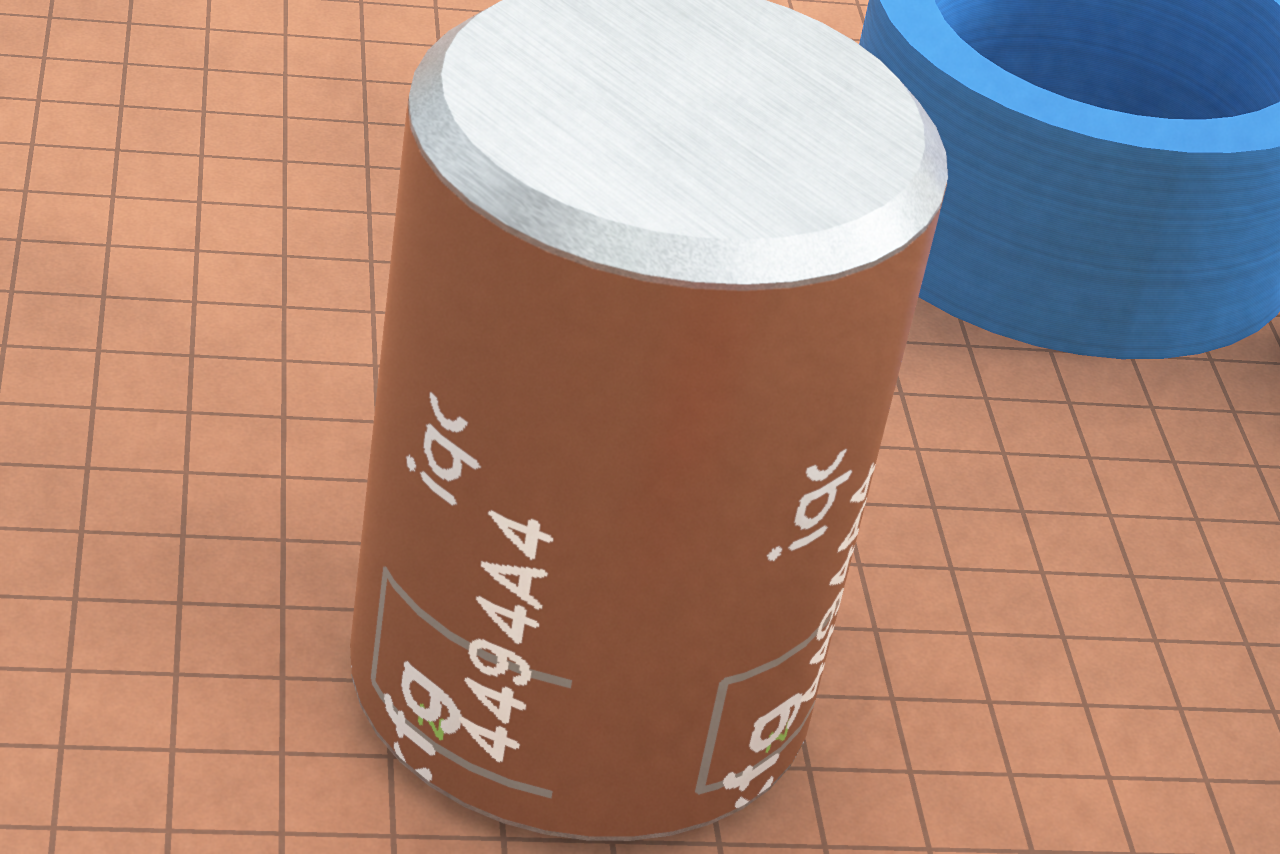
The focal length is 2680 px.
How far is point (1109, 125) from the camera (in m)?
0.498
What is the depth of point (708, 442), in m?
0.352
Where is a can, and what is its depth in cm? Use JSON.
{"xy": [631, 401], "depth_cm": 34.8}
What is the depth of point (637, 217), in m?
0.338
